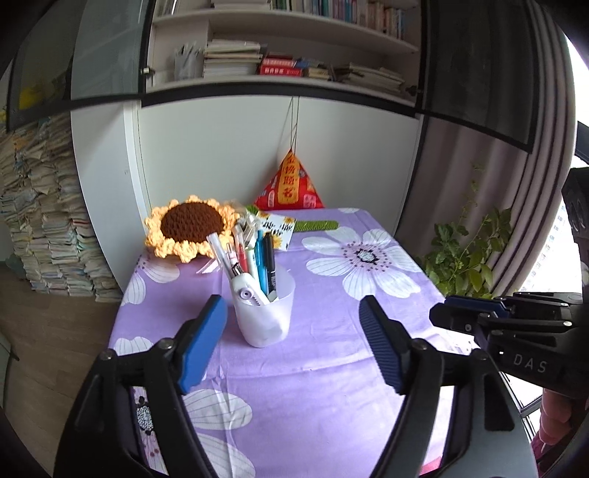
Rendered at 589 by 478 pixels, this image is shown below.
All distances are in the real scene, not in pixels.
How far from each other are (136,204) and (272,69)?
2.036ft

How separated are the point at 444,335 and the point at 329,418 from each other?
0.23 meters

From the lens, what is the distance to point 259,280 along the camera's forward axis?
0.905ft

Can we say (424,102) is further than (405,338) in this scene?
Yes

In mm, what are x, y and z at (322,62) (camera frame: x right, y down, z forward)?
(109, -732, 714)

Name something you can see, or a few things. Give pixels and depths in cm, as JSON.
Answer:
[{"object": "counter", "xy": [331, 368], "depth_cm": 25.8}, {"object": "red pyramid pouch", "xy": [289, 186], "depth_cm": 64.7}, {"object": "crocheted sunflower", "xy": [191, 228], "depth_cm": 38.9}, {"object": "translucent white cup", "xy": [265, 316], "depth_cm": 23.9}, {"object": "sunflower card", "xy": [278, 230], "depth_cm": 47.4}, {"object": "white correction tape", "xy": [249, 292], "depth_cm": 22.9}]

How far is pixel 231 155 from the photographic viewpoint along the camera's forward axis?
0.67 m

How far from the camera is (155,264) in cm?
38.8

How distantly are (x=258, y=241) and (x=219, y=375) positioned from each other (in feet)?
0.59

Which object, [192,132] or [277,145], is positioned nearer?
[192,132]

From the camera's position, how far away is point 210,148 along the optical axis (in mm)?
641

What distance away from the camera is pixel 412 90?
707mm

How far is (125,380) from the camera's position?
5.5 cm

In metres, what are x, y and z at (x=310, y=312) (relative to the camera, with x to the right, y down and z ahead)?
(0.023, 0.112, 0.338)

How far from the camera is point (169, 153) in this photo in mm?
608

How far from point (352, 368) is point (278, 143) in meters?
0.67

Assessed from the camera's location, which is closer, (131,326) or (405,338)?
(405,338)

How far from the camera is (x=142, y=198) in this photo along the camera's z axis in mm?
642
